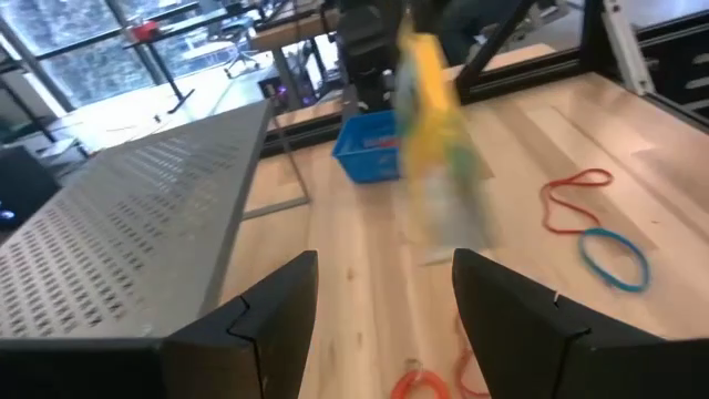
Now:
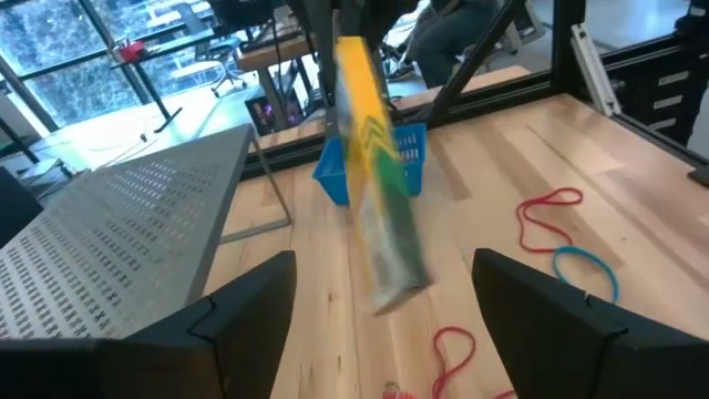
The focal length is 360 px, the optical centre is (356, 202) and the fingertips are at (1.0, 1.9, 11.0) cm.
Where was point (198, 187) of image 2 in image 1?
[219, 163]
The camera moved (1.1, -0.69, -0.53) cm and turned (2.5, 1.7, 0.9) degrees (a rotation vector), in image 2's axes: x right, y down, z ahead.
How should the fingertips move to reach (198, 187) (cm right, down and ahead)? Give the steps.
Match in image 1: (219, 163)
Lens distortion: small
Without the rotation = (219, 163) rotated by (-2.5, -1.7, -0.9) degrees = (207, 181)
Parallax in x = 207 − 198 = 9 px, too small to triangulate
Depth ≈ 32.6 cm
Right of the camera = (x − centre x) × depth ÷ focal length = (198 − 356) × 32.6 ÷ 360 = -14.3 cm
Down from the camera = (y − centre y) × depth ÷ focal length = (187 − 202) × 32.6 ÷ 360 = -1.4 cm
From the fingertips = (right, down, depth) − fingertips = (-14.3, -1.4, 32.6) − (1.0, 1.9, 11.0) = (-15.3, -3.3, 21.6) cm
Would closing now pinch that exact spot? no
